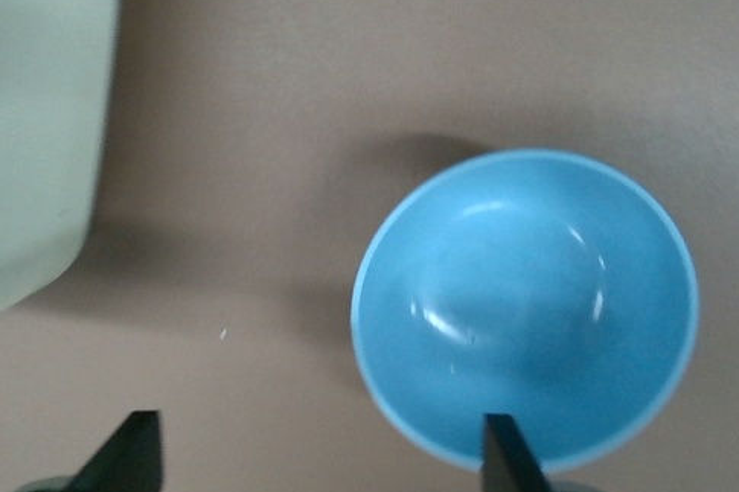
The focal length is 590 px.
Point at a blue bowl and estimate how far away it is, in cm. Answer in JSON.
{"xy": [527, 290], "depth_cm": 27.4}
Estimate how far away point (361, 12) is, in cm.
26.2
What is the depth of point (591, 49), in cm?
26.3
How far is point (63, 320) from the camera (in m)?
0.297
